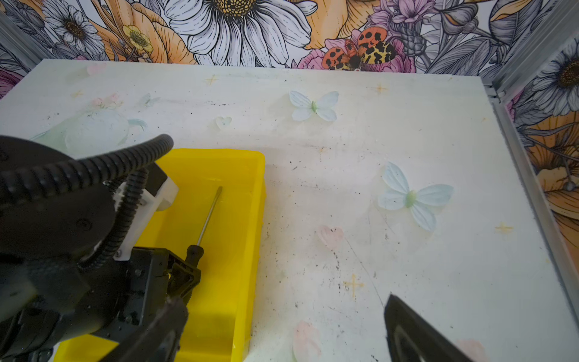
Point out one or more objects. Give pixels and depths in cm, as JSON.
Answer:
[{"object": "blue butterfly", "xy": [314, 106], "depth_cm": 40.8}, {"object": "bin", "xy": [238, 219], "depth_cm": 31.2}]

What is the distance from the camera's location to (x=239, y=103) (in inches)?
16.84

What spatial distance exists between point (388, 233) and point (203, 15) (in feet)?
1.780

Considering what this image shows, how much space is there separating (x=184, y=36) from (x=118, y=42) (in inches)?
7.67

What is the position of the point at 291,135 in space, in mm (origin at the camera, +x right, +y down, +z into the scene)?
(13, -94, 380)

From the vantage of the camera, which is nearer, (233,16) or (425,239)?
(425,239)

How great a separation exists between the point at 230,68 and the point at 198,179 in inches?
11.70

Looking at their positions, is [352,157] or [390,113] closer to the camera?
[352,157]

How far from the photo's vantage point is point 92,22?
1.610ft

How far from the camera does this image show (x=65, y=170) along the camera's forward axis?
68mm

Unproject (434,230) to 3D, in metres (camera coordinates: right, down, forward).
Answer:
(0.213, 0.055, 0.287)

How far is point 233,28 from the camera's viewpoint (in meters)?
0.446

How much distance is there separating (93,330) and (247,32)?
1.707 feet

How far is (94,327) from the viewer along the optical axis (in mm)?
147

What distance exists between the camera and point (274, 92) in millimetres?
435

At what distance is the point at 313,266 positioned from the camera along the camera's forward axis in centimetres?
27.6

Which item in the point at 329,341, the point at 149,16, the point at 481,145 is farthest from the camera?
the point at 149,16

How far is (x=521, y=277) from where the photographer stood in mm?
255
